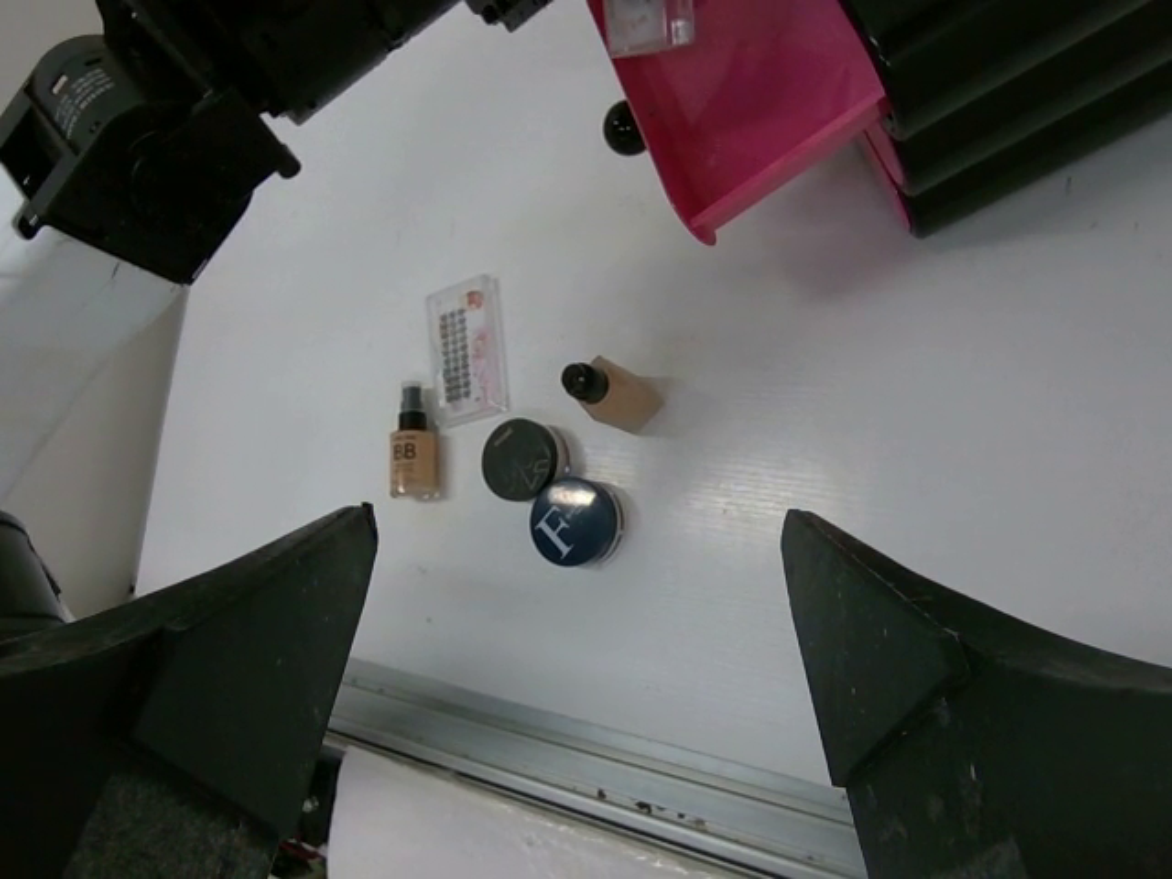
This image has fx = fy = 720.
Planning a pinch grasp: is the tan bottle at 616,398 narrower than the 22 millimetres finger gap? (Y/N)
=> N
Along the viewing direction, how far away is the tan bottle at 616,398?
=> 0.465 metres, roughly.
